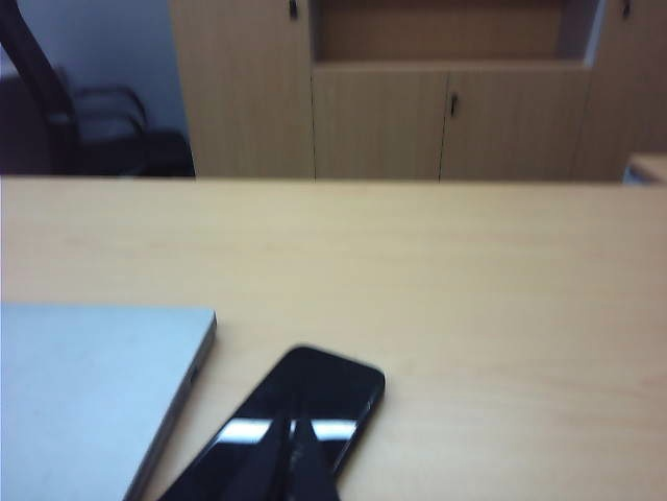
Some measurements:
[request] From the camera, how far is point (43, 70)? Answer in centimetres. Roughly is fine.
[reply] ~187 cm
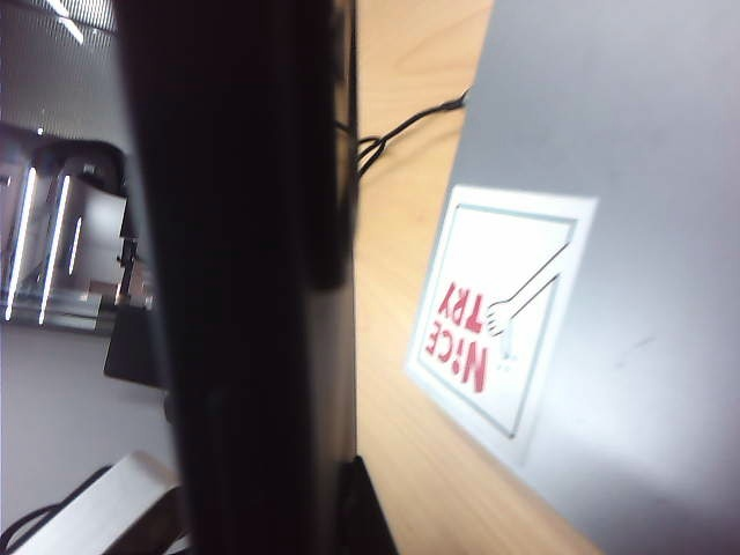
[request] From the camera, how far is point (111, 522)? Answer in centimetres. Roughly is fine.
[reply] ~15 cm
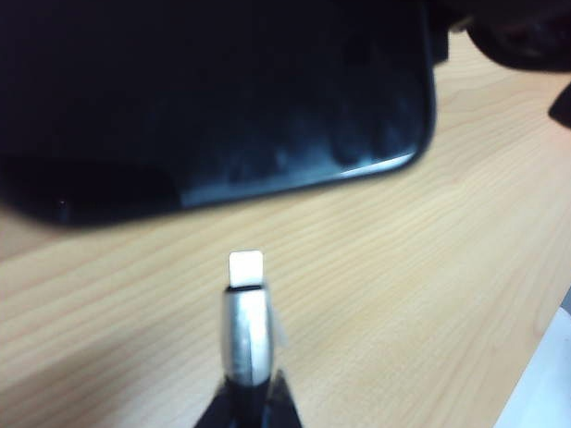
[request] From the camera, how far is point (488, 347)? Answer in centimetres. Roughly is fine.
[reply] ~27 cm
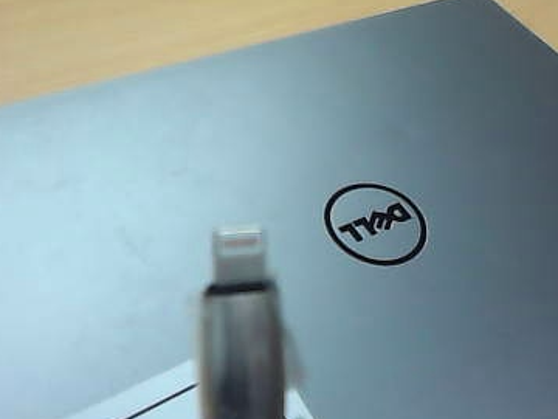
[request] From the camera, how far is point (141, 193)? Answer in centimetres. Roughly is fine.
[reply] ~26 cm
